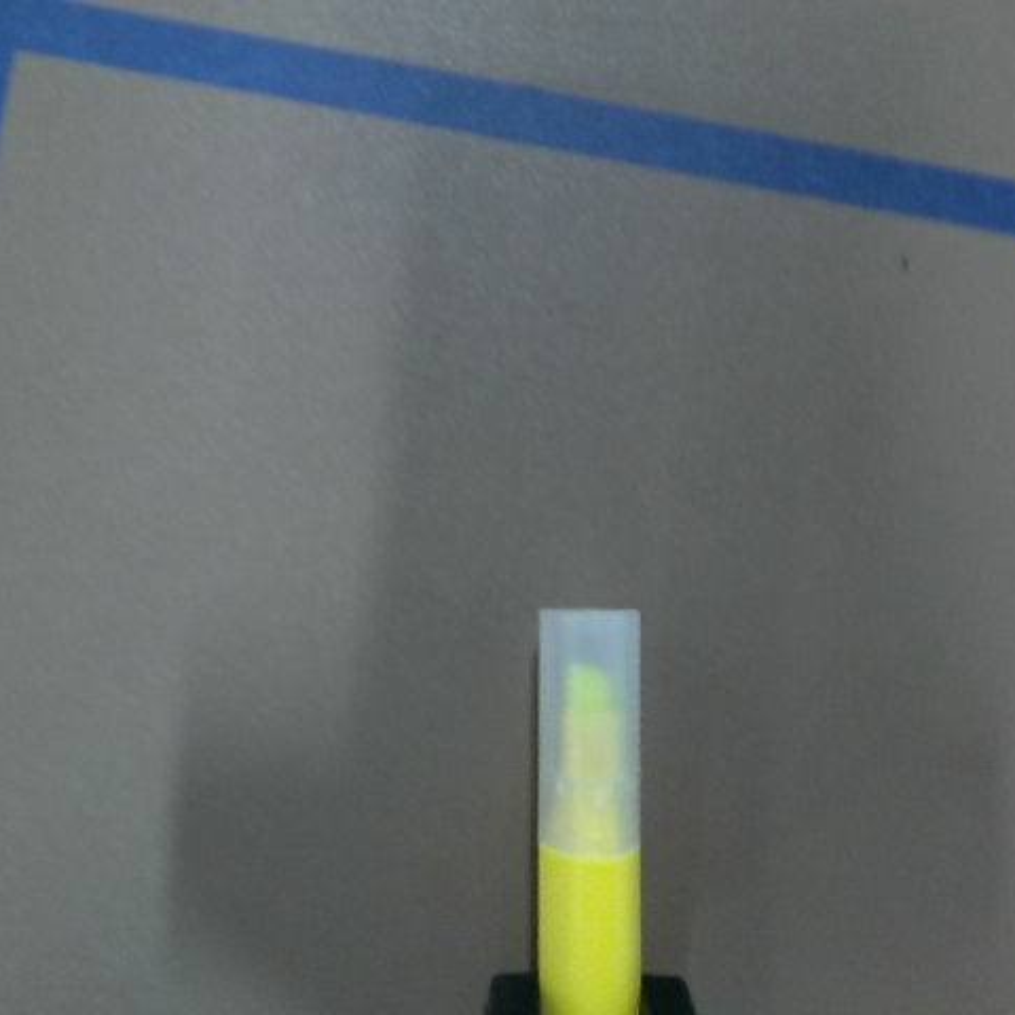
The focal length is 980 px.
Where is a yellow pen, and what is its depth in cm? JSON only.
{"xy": [586, 646], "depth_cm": 15.9}
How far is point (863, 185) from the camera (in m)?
0.20
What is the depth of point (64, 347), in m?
0.19
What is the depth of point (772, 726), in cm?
18.9
